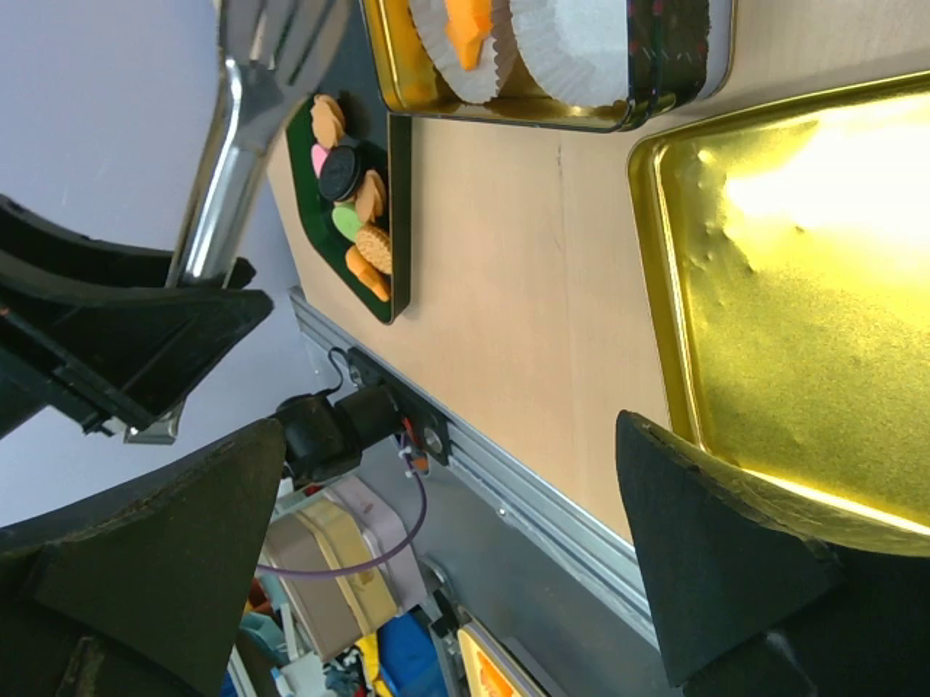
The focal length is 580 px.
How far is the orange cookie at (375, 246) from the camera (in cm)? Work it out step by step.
Physical size ≈ 3.6 cm
Opposite edges: (360, 231), (391, 261)
Apparent size = sqrt((391 - 360)^2 + (261 - 231)^2) = 43 px
Depth = focal length * physical size / apparent size = 580 * 3.6 / 43 = 48.6 cm
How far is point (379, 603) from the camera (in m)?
0.850
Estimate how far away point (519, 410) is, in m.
0.445
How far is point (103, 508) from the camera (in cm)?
8.7
